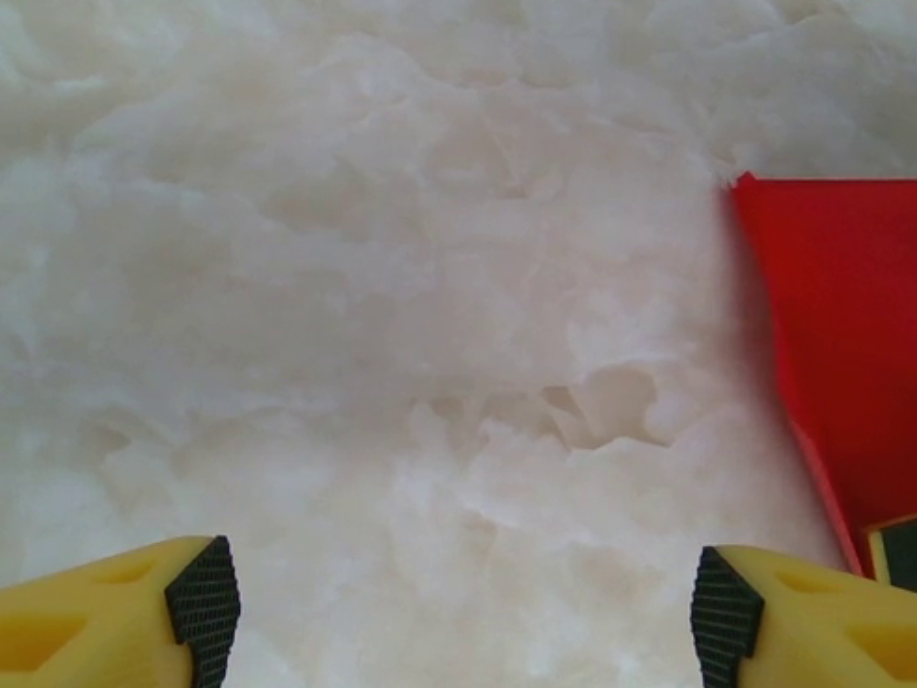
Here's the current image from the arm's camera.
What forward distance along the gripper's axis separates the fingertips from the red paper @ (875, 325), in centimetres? 17.2 centimetres
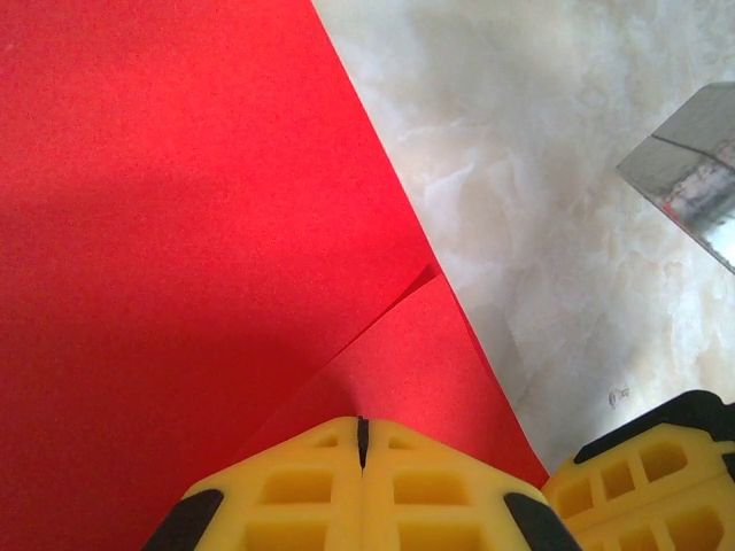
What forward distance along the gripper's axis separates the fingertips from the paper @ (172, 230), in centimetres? 0.6 centimetres
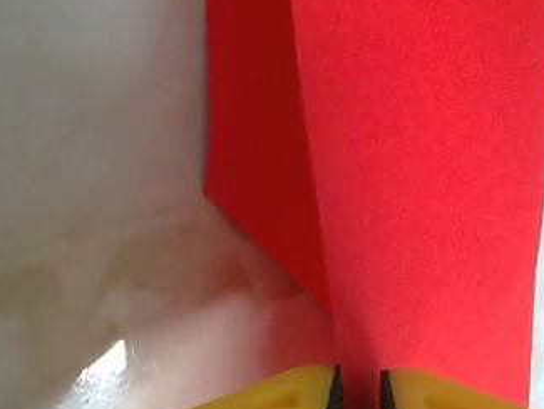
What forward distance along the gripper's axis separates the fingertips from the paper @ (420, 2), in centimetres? 5.7 centimetres
